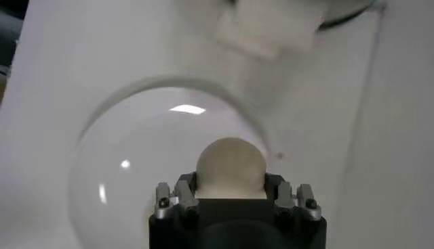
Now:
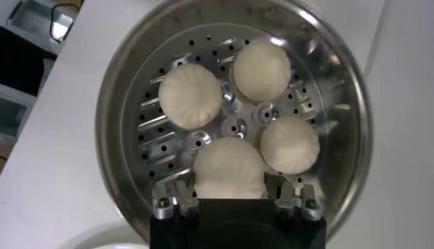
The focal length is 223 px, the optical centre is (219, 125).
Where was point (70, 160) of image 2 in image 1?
[96, 15]
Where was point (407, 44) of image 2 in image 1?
out of view
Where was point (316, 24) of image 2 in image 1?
out of view
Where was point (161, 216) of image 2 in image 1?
on the gripper
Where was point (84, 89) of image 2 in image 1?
out of view
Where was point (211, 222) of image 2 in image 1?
on the gripper
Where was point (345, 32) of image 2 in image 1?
out of view
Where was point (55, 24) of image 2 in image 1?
out of view
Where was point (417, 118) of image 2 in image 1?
out of view
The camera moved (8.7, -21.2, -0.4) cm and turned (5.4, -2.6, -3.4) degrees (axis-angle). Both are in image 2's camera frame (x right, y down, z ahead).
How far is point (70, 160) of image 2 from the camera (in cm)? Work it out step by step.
In image 1: (96, 15)
Lens distortion: small
With the camera's turn undone = (96, 15) rotated by (-5.4, 2.6, 3.4) degrees = (119, 36)
Disparity in y = 36 - 160 = -124 px
Pixels from centre = 36 - 125 = -89 px
Depth = (focal length × move down - pixels from centre × move ahead) / disparity = (223 × (-21.2) - (-89) × (-0.4)) / (-124) = (-4727.6 - 35.6) / (-124) = -4763.2 / (-124) = 38.4 cm
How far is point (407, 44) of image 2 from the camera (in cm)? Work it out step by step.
In image 1: out of view, so can't triangulate
Depth ≈ 51.8 cm
